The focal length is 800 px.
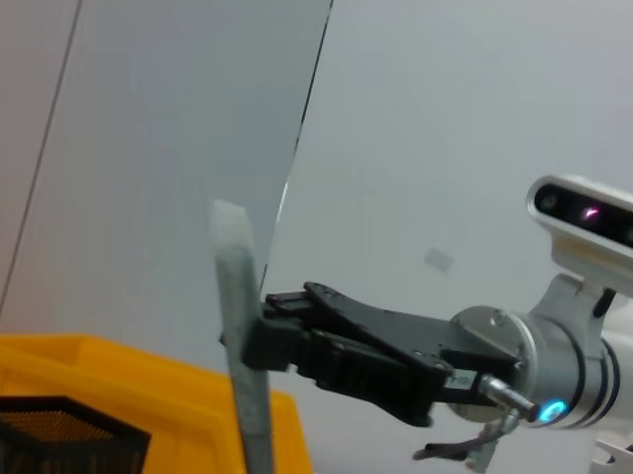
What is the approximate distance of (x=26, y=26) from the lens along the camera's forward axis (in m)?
0.560

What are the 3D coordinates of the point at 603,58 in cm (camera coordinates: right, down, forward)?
(31.5, -19.7, 90.1)

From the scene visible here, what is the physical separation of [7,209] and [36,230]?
0.118 ft

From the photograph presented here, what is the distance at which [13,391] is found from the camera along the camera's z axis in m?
0.494

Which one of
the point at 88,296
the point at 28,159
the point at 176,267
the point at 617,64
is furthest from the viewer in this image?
the point at 617,64

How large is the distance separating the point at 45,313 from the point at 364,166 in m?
0.448

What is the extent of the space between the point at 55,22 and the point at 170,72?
0.150 m

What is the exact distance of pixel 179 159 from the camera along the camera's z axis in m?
0.762

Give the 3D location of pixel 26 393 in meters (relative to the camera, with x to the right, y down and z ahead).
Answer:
(-0.179, 0.097, 0.491)

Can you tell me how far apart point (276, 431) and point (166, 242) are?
0.862 ft

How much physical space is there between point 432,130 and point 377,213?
0.379 feet

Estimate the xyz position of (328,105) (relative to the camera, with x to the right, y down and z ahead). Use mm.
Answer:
(15, -160, 978)

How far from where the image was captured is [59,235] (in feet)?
2.074

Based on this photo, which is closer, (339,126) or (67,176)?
(67,176)

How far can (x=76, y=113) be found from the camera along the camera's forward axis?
0.622 meters

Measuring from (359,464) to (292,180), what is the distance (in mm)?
346

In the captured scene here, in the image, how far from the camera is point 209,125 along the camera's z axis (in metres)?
0.798

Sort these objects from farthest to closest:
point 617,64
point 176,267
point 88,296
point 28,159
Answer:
1. point 617,64
2. point 176,267
3. point 88,296
4. point 28,159

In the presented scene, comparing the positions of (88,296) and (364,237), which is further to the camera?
(364,237)

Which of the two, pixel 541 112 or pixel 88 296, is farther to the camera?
pixel 541 112

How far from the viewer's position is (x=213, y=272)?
0.863 meters

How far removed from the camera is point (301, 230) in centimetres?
97.2

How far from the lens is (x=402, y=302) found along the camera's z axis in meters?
0.932
